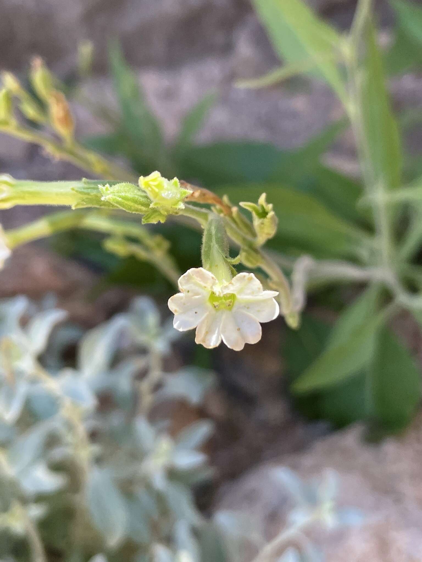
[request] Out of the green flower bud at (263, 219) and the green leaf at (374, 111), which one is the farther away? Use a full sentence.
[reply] When the green flower bud at (263, 219) and the green leaf at (374, 111) are compared by camera distance, the farther is the green leaf.
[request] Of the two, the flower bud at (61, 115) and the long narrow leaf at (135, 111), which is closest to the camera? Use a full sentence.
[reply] Comparing the flower bud at (61, 115) and the long narrow leaf at (135, 111), the smaller distance from the camera belongs to the flower bud.
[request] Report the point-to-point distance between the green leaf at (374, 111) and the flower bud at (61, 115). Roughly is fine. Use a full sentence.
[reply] Measured in 3D, the distance from the green leaf at (374, 111) to the flower bud at (61, 115) is 5cm.
